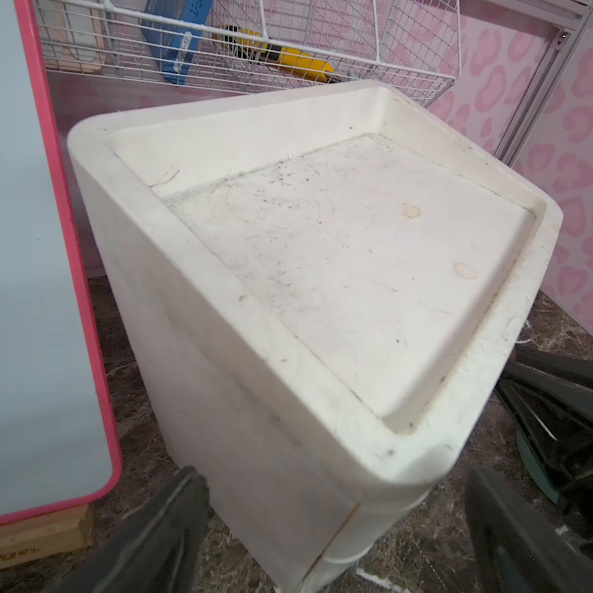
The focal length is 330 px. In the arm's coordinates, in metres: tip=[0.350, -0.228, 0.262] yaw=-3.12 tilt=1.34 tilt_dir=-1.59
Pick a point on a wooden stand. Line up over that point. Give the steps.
Wooden stand: pixel (45, 540)
Going straight down, the gripper lands at: (331, 495)
Error right in the image ≈ -0.159 m
Error up in the image ≈ 0.027 m (measured parallel to the ground, though from here the point appears below the landing spot)
Image right, in the arm's axes = (cos(yaw), sin(yaw)) = (cos(-3.12), sin(-3.12)) = (-1.000, -0.022)
Image up, in the arm's axes = (-sin(yaw), cos(yaw)) = (0.022, -1.000)
Move = error right × image right + error up × image up = -0.159 × (-1.000, -0.022) + 0.027 × (0.022, -1.000) = (0.160, -0.024) m
Goal = tip + move = (0.350, -0.228) + (0.160, -0.024) = (0.510, -0.252) m
Distance to move = √(0.160² + (-0.024)²) = 0.162 m
Lined up to begin with (within 0.02 m)? 0.162 ≥ 0.02, so no
